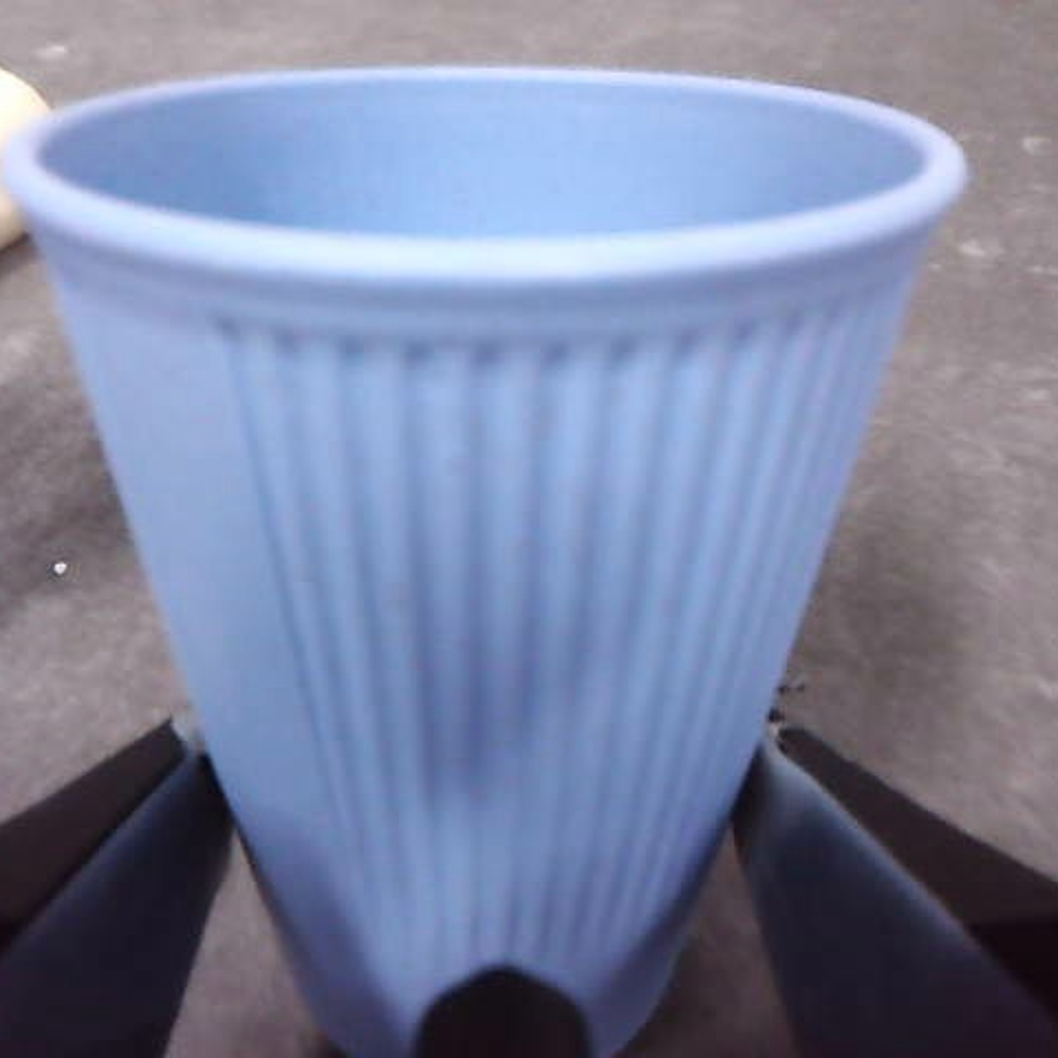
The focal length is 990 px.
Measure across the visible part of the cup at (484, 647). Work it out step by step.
True size ≈ 9.4 cm
Edge pixels: (484, 69), (484, 968)
Size in pixels = 968 - 69 = 899 px
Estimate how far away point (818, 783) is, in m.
0.10
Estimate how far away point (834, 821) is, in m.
0.10
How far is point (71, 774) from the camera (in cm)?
18.3
